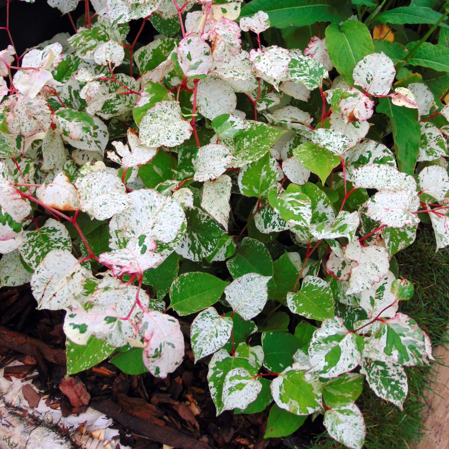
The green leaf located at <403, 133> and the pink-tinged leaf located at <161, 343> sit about 414 mm from each other.
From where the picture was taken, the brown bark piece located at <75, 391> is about 837 mm away.
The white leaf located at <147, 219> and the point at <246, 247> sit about 175 mm from each other.
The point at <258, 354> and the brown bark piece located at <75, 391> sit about 252 mm from each other.
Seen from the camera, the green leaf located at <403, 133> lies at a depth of 816 mm.
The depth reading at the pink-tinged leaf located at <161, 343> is 629 mm.
